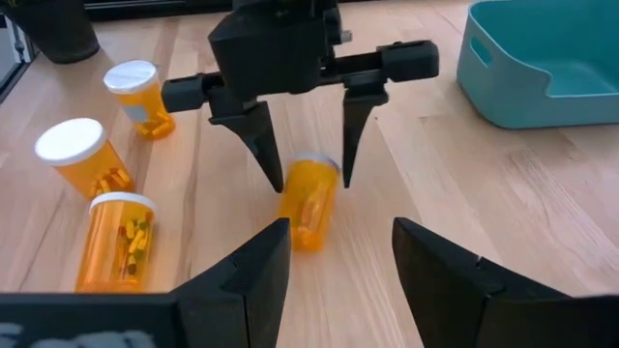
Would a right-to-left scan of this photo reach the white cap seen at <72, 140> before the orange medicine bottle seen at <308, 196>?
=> no
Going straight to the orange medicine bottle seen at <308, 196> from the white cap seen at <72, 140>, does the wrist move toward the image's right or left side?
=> right
